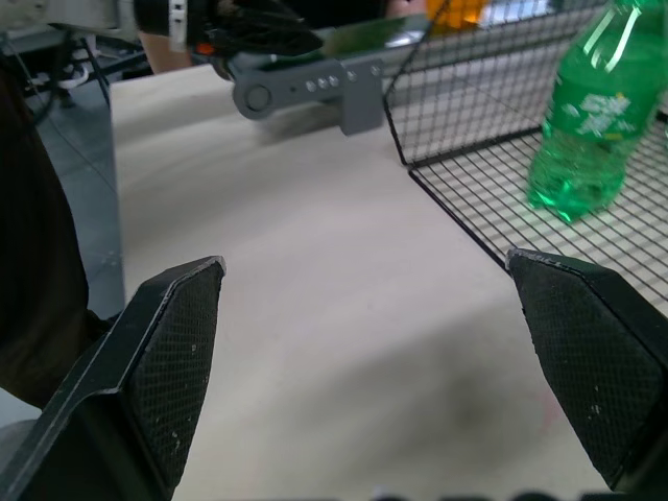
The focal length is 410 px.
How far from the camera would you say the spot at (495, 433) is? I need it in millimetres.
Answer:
Roughly 184 mm from the viewpoint.
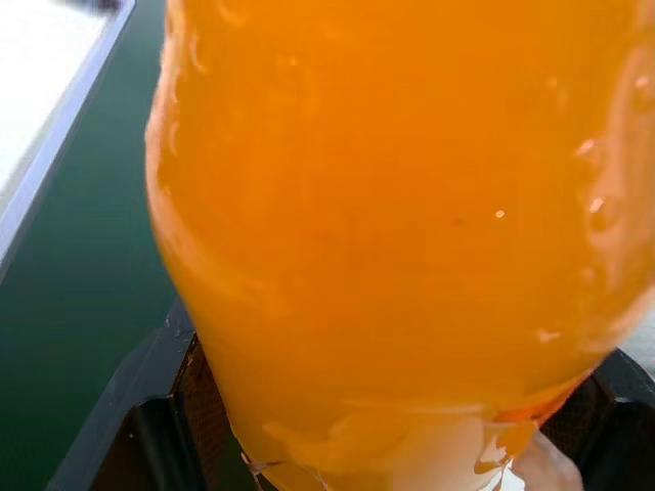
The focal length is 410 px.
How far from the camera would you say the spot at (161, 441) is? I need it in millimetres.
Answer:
Roughly 61 mm from the viewpoint.
